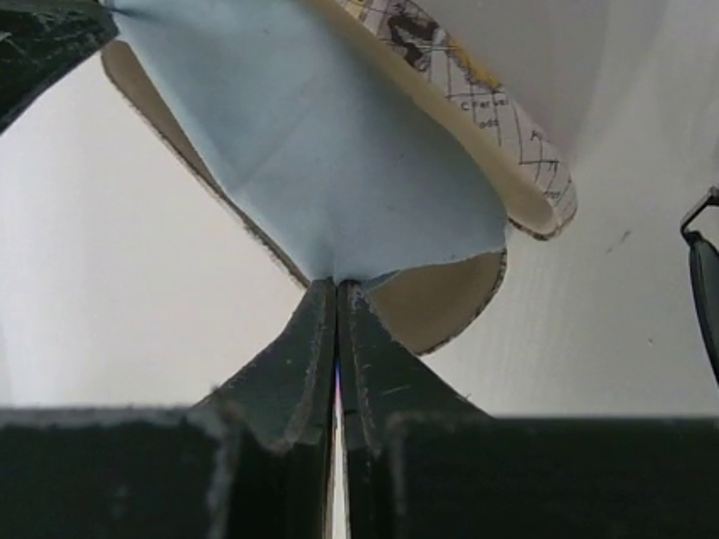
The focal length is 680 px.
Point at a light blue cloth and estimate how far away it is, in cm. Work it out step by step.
Position in the image: (353, 178)
Edge pixels: (225, 190), (362, 56)
Apparent span = √((362 − 225)² + (190 − 56)²) = 192 px
Physical span ≈ 5.1 cm
Depth = focal length × physical span ÷ apparent span = 680 × 5.1 ÷ 192 = 18.1 cm
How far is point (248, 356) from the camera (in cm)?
32.0
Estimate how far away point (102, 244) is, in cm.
36.6
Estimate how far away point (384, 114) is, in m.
0.17
